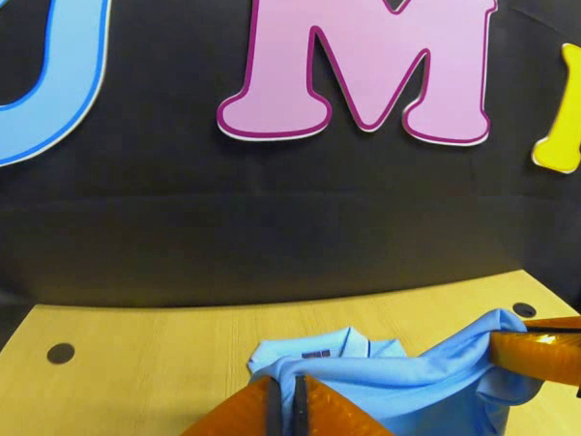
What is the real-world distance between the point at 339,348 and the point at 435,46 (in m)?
0.471

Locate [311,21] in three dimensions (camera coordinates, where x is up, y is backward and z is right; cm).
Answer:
(24.0, -26.9, 2.3)

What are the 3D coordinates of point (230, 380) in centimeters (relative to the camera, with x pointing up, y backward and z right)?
(-23.2, -33.6, -7.7)

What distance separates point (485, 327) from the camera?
15.2 centimetres

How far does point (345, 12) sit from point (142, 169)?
1.004ft

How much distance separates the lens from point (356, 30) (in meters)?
0.279

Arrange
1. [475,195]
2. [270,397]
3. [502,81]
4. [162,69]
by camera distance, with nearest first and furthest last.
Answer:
[270,397], [162,69], [502,81], [475,195]

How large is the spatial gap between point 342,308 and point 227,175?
0.989 feet

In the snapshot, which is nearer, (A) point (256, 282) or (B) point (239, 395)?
(B) point (239, 395)

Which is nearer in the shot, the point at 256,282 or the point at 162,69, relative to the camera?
the point at 162,69

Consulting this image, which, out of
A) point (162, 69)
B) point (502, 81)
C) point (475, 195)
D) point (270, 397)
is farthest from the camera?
point (475, 195)

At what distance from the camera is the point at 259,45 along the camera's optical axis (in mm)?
275

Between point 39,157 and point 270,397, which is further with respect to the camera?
point 39,157

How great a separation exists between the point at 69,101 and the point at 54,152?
0.072 meters

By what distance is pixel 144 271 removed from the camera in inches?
15.85

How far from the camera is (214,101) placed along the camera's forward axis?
0.985ft

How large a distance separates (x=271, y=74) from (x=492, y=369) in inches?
13.72

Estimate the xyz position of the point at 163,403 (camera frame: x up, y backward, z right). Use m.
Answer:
(-0.253, -0.289, -0.156)

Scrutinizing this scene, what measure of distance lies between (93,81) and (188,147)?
146mm

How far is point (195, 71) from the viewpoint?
28.1 centimetres

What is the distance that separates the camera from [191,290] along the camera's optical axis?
0.438 m

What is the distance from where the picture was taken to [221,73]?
287mm

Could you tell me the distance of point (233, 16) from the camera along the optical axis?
25.7cm
